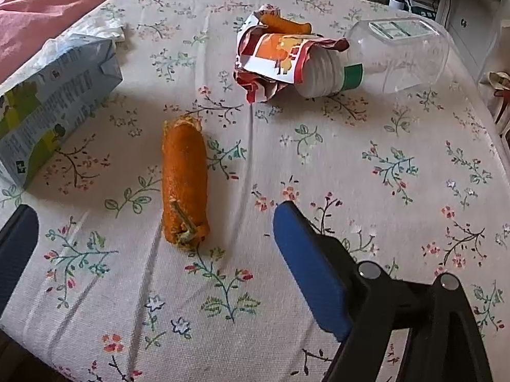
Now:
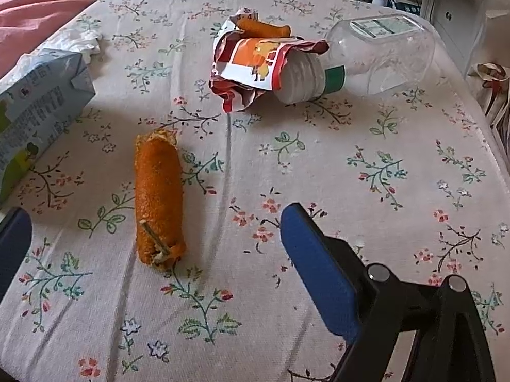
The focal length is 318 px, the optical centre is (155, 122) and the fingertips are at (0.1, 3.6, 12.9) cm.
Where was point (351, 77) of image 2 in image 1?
[368, 75]
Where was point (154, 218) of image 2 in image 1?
[182, 200]
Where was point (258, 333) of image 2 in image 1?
[275, 314]
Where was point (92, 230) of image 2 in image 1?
[118, 210]
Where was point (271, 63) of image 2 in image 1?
[294, 57]
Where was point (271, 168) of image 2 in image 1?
[291, 158]
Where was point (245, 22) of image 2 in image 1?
[268, 18]
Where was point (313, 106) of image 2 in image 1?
[331, 102]
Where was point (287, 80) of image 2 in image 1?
[308, 74]
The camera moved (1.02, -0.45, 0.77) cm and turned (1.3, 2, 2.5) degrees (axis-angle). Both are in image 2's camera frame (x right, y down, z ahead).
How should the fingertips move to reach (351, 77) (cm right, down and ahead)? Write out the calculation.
Same point in image 1: (368, 75)
Lens distortion: too large to triangulate
Depth ~ 23.9 cm
Right of the camera ~ 17.2 cm
Down from the camera ~ -4.0 cm
Offset = (right, down, depth) - fingertips = (17.2, -4.0, 23.9) - (0.1, 3.6, 12.9) = (17.1, -7.6, 11.0) cm
Between the fingers? no
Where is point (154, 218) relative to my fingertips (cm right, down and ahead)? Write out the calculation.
Same point in image 1: (182, 200)
Lens distortion: small
With the camera's turn undone = (182, 200) rotated by (-1.3, -2, -2.5) degrees = (175, 206)
Parallax in x = 175 - 154 = 21 px
Pixels from centre = 175 - 155 = 20 px
Depth = (focal length * move right - pixels from centre * move ahead) / parallax = (318 * 1.02 - 20 * 0.77) / 21 = (324.36 - 15.4) / 21 = 308.96 / 21 = 14.7 cm
Right of the camera ~ 0.0 cm
Down from the camera ~ 4.6 cm
Offset = (right, down, depth) - fingertips = (0.0, 4.6, 14.7) - (0.1, 3.6, 12.9) = (-0.1, 1.0, 1.8) cm
Between the fingers? maybe
